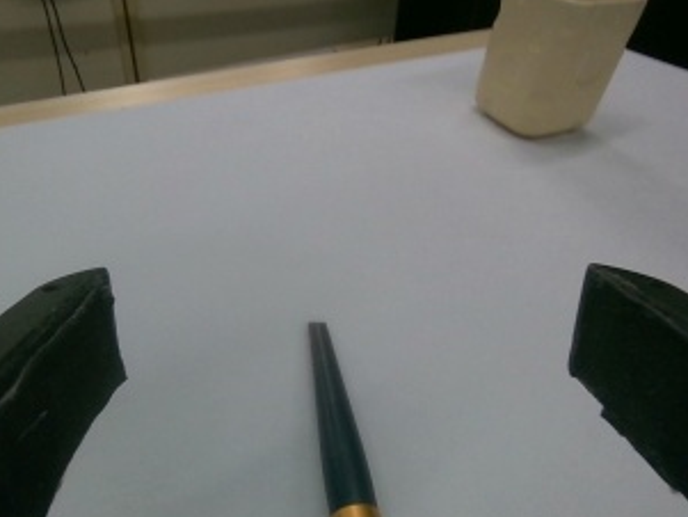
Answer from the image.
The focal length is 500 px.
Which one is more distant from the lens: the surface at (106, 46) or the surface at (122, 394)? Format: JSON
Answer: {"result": "surface at (106, 46)"}
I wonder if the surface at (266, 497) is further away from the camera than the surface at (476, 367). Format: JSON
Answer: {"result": false}
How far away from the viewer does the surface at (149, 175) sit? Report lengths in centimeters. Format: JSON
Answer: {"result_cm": 33.4}
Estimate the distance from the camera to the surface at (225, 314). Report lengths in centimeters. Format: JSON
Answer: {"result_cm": 24.8}
